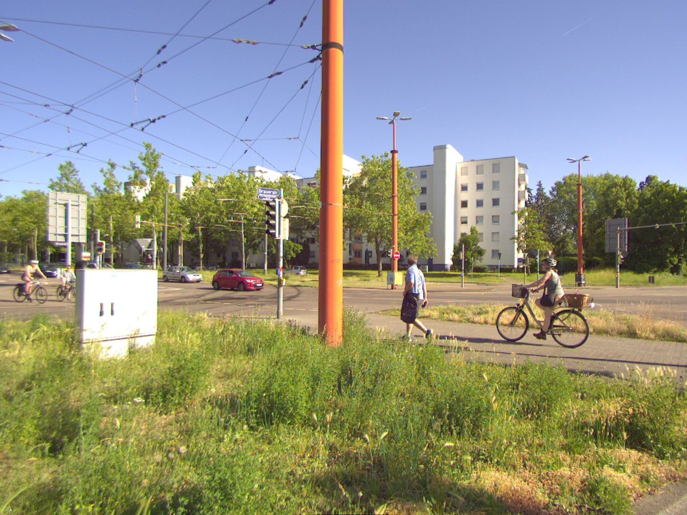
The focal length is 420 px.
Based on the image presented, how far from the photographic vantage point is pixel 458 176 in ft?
240

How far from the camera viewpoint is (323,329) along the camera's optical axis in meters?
7.60

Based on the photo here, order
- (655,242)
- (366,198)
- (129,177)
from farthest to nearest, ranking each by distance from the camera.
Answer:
(655,242), (366,198), (129,177)

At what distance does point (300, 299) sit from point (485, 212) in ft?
191

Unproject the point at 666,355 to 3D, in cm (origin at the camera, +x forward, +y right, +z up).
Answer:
(706, 550, -161)

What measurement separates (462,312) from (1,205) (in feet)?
274

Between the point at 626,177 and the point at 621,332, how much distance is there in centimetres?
8008

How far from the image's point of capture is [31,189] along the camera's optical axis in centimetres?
6524

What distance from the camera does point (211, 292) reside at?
24.5m

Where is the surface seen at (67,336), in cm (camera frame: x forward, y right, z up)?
(661, -424, -117)

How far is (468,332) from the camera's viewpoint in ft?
31.0

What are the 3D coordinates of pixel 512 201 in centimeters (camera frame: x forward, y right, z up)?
(6878, 2773, 893)

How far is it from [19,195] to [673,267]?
94.4m

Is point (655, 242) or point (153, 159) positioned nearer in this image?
point (153, 159)

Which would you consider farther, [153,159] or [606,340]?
[153,159]

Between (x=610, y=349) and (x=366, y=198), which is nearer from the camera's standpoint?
(x=610, y=349)

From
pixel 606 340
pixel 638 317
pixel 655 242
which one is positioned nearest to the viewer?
pixel 606 340

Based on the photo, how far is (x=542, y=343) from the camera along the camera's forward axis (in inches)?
321

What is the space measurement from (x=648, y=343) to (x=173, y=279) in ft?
117

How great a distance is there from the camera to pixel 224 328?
7.87 m

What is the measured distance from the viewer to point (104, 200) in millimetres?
52229

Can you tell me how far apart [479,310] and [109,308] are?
9.45 m

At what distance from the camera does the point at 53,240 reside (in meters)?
29.2
